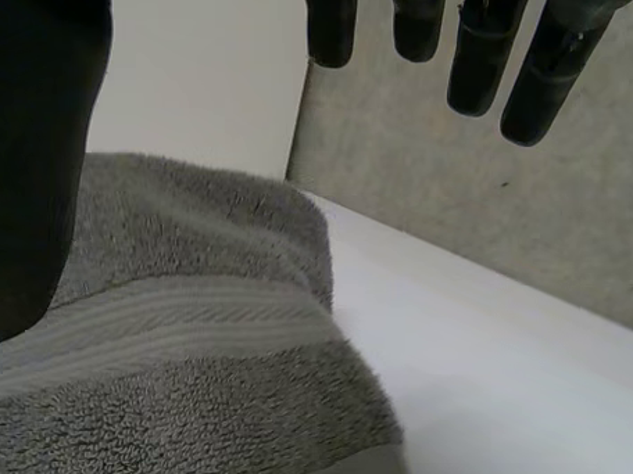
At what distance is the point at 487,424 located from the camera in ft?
1.113

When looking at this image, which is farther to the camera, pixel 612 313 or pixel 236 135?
pixel 236 135

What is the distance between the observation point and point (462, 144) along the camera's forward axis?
26.25 inches

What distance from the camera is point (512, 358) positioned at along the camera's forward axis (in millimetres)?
424

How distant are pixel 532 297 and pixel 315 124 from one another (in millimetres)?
431

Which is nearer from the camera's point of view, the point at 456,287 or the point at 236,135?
the point at 456,287

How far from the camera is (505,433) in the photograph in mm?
335

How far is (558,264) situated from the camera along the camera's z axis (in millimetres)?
586

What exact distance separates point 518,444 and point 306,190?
593 mm

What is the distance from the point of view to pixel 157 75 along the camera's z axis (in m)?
0.687

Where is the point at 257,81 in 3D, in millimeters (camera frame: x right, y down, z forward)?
(-84, -222, 788)

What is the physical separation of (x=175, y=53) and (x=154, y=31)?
0.037 metres

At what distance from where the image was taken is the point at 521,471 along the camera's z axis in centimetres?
30.8

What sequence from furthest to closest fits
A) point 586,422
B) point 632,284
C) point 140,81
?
point 140,81
point 632,284
point 586,422

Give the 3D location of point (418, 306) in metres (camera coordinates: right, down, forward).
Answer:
(0.090, 0.062, 0.484)

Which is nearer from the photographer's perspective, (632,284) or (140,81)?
(632,284)

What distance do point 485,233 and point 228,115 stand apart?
0.384 metres

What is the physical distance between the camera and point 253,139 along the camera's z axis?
2.672 feet

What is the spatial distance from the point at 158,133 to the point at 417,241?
1.182 ft

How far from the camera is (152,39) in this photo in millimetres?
666

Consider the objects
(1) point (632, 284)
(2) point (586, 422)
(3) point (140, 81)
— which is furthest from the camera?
(3) point (140, 81)

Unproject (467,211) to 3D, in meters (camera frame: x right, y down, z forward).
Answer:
(0.181, -0.030, 0.665)

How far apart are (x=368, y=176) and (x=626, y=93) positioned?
13.24 inches
